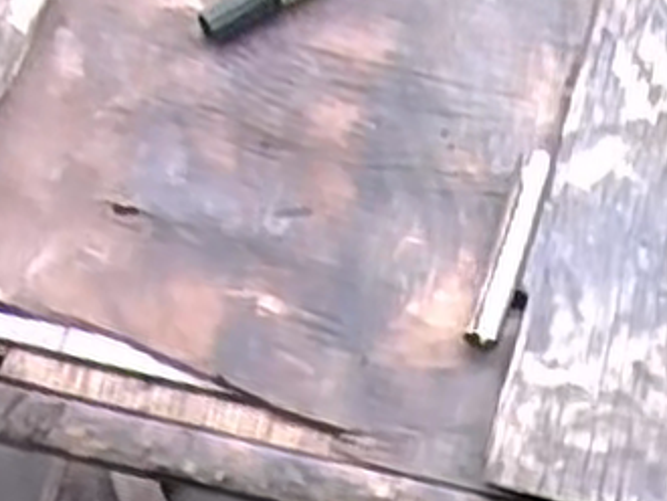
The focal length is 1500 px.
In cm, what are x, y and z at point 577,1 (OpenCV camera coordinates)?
(9.3, -9.5, 57.5)

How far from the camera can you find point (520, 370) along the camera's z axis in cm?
51.2

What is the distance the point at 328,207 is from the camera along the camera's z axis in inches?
21.44

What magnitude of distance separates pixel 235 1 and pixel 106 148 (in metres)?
0.073

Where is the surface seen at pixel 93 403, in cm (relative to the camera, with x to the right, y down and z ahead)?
(-8.1, 5.2, 51.9)

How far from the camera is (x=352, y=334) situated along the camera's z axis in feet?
1.724

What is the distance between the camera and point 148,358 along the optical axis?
52.6 centimetres

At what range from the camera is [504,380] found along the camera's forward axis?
1.682 ft

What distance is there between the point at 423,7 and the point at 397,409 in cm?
16.0

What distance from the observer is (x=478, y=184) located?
549 mm

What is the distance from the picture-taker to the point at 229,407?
20.48 inches

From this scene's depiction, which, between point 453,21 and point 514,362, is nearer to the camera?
point 514,362

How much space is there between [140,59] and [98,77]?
17 mm

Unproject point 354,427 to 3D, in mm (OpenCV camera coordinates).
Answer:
(7, 60, 513)

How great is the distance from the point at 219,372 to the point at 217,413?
1.4 cm

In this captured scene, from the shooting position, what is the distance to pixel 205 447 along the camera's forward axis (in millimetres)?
510

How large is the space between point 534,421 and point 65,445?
6.21 inches

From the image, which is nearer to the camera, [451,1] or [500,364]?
[500,364]

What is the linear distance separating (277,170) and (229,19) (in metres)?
0.061

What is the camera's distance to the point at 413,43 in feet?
1.872
